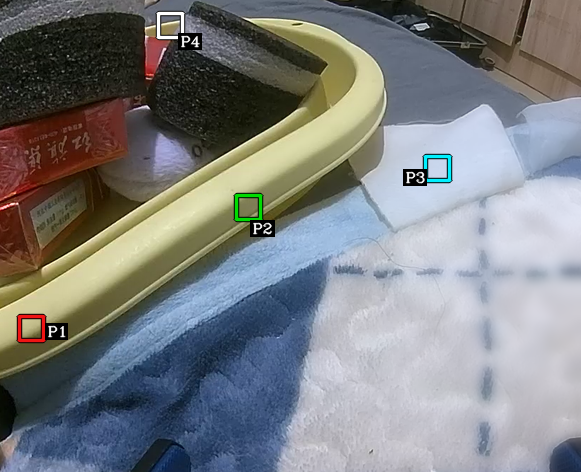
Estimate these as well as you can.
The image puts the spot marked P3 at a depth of 6.6 inches.
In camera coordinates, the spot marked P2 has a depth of 6.3 inches.
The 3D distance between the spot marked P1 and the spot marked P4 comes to 10.6 inches.
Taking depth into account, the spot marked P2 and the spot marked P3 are 2.9 inches apart.
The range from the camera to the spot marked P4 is 12.1 inches.
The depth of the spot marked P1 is 4.6 inches.
